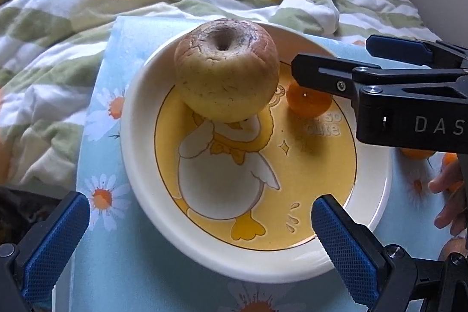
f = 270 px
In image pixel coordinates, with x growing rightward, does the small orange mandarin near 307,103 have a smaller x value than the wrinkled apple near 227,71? no
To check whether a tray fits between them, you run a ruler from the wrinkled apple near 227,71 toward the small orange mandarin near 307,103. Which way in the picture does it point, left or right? right
